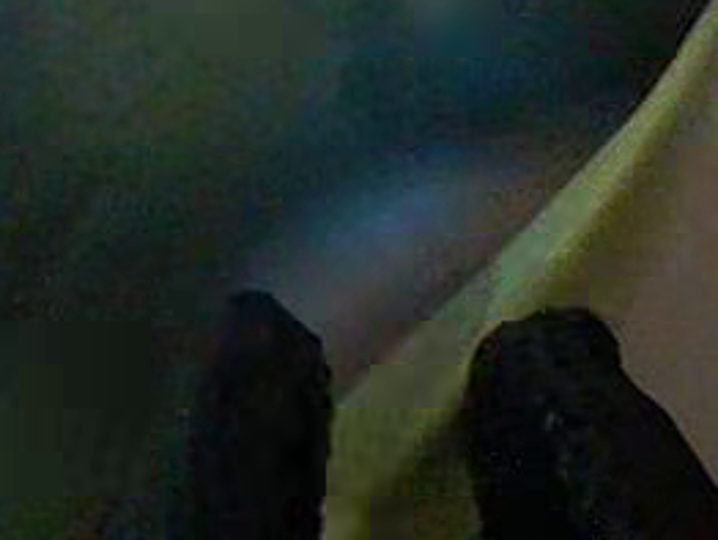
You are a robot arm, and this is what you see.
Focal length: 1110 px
please estimate depth for the spot at [393, 168]
(Unit: inches)

~13.3 inches

Need to know if the spot at [94, 182] is further from the camera than the spot at [294, 264]. Write 1 for yes and 0 for no.

0

I want to know how far the spot at [322, 135] is from the camera. (Unit: inches)

~12.7 inches

which one closer to camera, the spot at [379, 242] or the spot at [237, 39]?

The spot at [237, 39]

Need depth of the spot at [472, 80] from the camera. (Unit: inches)

~12.6 inches

